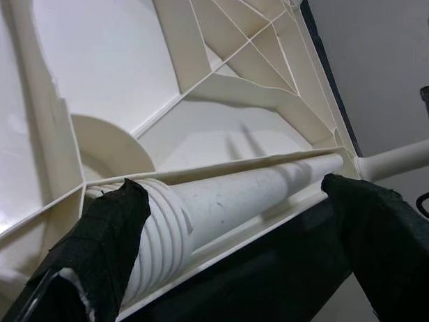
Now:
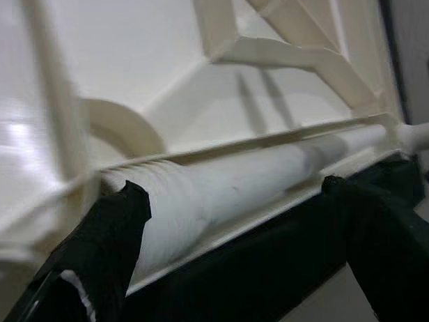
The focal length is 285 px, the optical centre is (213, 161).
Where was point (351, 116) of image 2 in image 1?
[313, 149]
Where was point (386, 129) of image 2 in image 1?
[344, 160]
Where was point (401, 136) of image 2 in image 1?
[358, 168]
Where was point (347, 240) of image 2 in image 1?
on the gripper
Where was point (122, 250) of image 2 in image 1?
on the gripper
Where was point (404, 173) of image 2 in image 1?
hidden
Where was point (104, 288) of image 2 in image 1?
on the gripper
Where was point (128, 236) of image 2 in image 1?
on the gripper
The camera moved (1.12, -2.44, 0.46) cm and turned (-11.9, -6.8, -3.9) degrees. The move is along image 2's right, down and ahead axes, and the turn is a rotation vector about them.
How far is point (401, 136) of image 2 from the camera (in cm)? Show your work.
In image 1: (358, 168)
Lens distortion: small
Without the rotation = (358, 168) rotated by (11.9, 6.8, 3.9) degrees = (407, 119)
Parallax in y = 119 − 136 = -17 px
Pixels from centre = 119 − 161 = -42 px
Depth = (focal length × move down − pixels from centre × move ahead) ÷ parallax = (285 × (-2.44) − (-42) × 0.46) ÷ (-17) = (-695.4 − (-19.32)) ÷ (-17) = -676.08 ÷ (-17) = 39.8 cm
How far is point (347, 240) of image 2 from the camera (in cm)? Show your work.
In image 1: it moves with the camera, so can't triangulate
Estimated depth ≈ 8.8 cm
